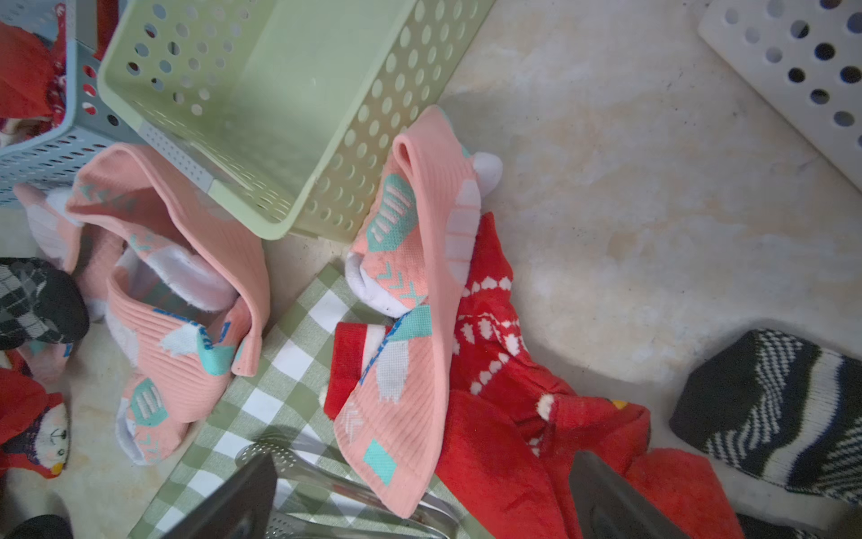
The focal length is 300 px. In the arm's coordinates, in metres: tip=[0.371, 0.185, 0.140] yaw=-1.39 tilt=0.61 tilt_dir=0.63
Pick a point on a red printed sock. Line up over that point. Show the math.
Red printed sock: at (503, 373)
Going straight down, the gripper lands at: (470, 390)
Gap right in the picture ~ 0.017 m
Gap up in the picture ~ 0.006 m
Picture right, in the arm's axes = (cos(yaw), sin(yaw)) = (cos(-1.39), sin(-1.39)) = (0.180, -0.984)
Picture up, in the arm's axes = (-sin(yaw), cos(yaw)) = (0.984, 0.180)
Move = gap right * picture right + gap up * picture up = 0.017 * (0.180, -0.984) + 0.006 * (0.984, 0.180) = (0.009, -0.016) m
Goal = tip + move = (0.371, 0.185) + (0.009, -0.016) = (0.380, 0.169) m
Length of the move = sqrt(0.009**2 + (-0.016)**2) = 0.018 m
Lined up to begin with (within 0.02 m)? 0.018 < 0.02, so yes
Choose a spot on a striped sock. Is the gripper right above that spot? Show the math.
Striped sock: at (770, 410)
Going straight down, the gripper lands at: (470, 390)
Gap right in the picture ~ 0.154 m
Gap up in the picture ~ -0.004 m
Picture right, in the arm's axes = (cos(yaw), sin(yaw)) = (cos(-1.39), sin(-1.39)) = (0.180, -0.984)
Picture up, in the arm's axes = (-sin(yaw), cos(yaw)) = (0.984, 0.180)
Move = gap right * picture right + gap up * picture up = 0.154 * (0.180, -0.984) + (-0.004) * (0.984, 0.180) = (0.024, -0.152) m
Goal = tip + move = (0.371, 0.185) + (0.024, -0.152) = (0.395, 0.033) m
Length of the move = sqrt(0.024**2 + (-0.152)**2) = 0.154 m
Lined up (within 0.02 m)? 0.154 >= 0.02, so no
